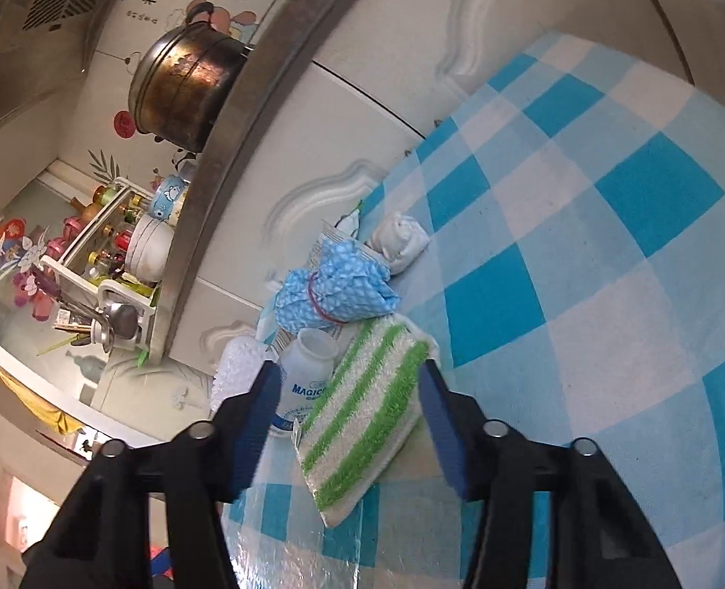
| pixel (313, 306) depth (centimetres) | 21 |
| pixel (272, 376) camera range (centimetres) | 11 |
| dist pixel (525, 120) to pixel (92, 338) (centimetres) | 90 |
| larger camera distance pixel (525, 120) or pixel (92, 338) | pixel (92, 338) |
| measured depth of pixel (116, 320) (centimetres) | 58 |
